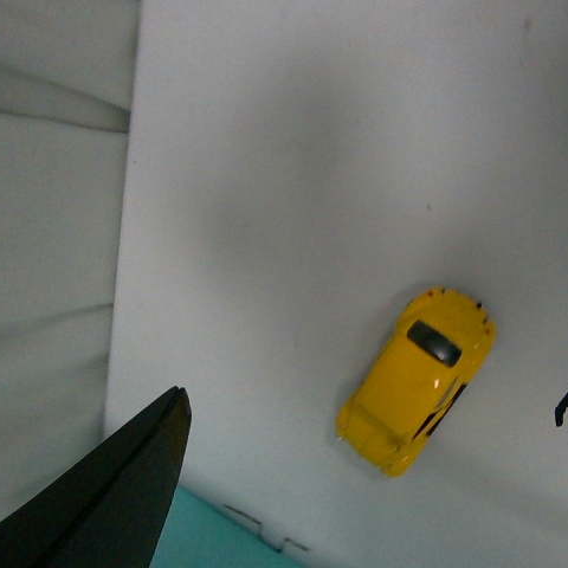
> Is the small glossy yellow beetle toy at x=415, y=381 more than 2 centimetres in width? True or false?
True
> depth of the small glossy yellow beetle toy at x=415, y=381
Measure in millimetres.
216 millimetres from the camera.
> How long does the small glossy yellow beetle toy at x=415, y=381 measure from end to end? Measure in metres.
0.100 metres, roughly.
